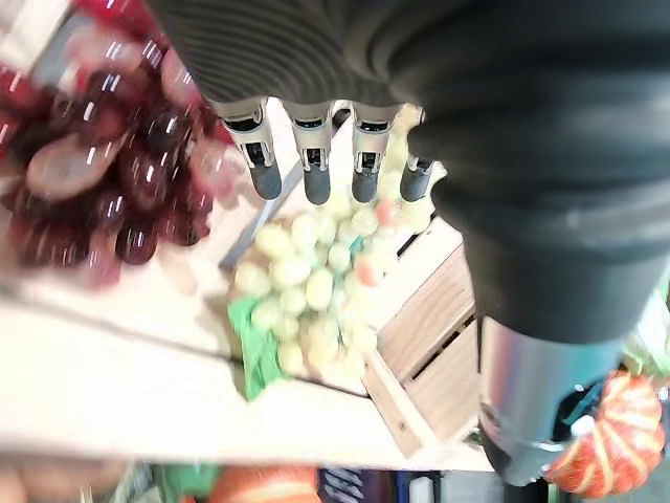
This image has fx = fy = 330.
point column 203, row 285 observed depth (centimetres)	24.7
true distance point column 96, row 158 to point column 1, row 287 (centimetres)	7.4
distance point column 533, row 419 to point column 607, row 480 (centimetres)	56.0
